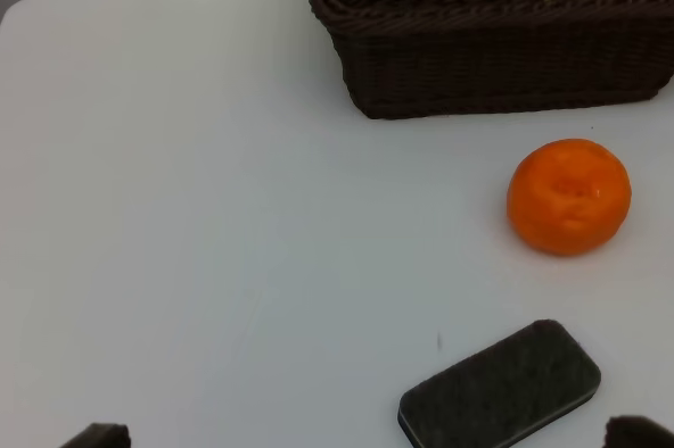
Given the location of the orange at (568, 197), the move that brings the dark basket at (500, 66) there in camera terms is 0.028 m right, 0.097 m down and 0.060 m back.
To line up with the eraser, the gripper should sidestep right.
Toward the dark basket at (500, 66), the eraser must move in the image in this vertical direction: up.
